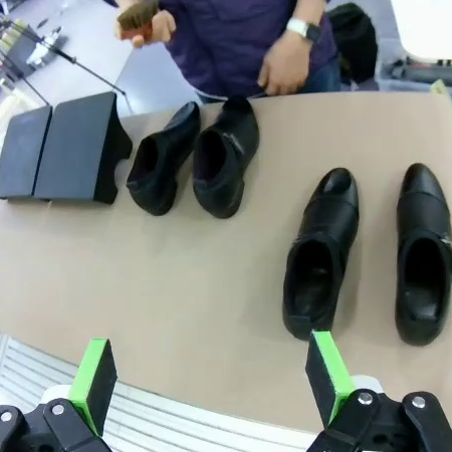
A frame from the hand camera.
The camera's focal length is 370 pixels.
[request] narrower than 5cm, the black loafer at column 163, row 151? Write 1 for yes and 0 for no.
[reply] 0
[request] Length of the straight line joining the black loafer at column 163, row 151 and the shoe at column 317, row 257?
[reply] ~32.8cm
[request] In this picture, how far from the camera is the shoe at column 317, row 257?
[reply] ~49.0cm
